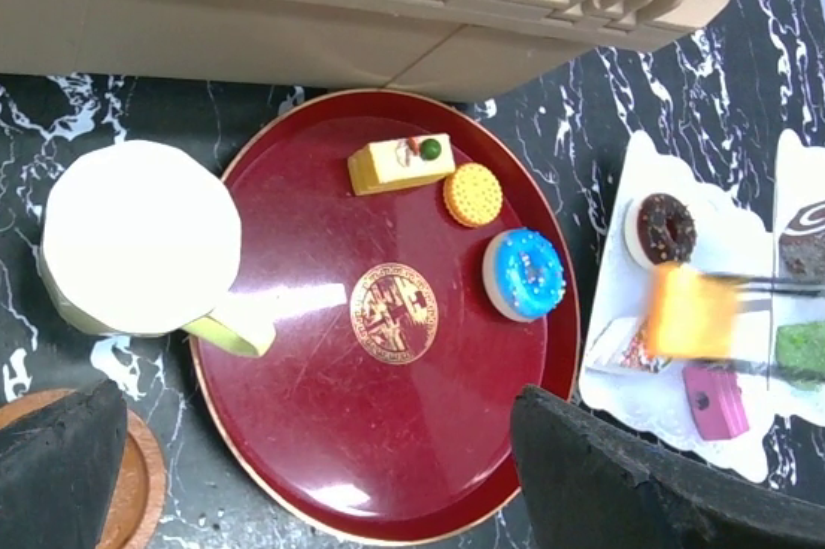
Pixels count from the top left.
Suppose the robot is aiming for the blue doughnut at 524,273 but is positioned above the chocolate doughnut at 660,231 by mistake. To fix this, should it move left or right? Answer: left
After turning the image 90 degrees clockwise, is the chocolate doughnut at 660,231 below or above the blue doughnut at 524,273? Answer: below
